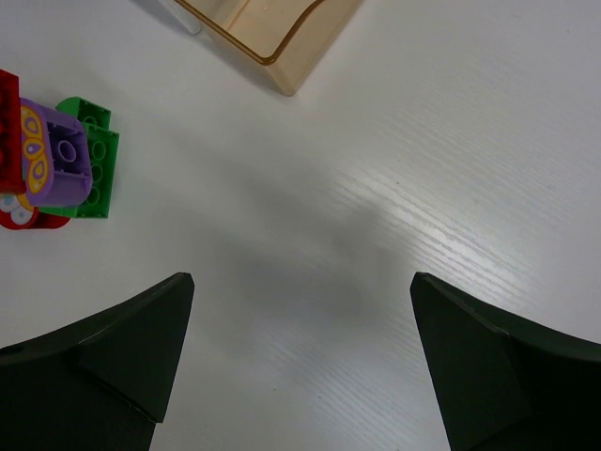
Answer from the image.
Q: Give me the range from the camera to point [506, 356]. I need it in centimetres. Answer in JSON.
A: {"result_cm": 8.1}
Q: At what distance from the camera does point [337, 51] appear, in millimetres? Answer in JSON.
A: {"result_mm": 243}
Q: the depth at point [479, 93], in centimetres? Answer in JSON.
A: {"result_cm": 23.1}
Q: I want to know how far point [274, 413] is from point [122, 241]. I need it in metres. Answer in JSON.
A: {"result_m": 0.165}
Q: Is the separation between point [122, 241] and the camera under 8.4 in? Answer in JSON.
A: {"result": false}
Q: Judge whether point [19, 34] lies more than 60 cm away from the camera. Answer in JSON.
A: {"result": false}
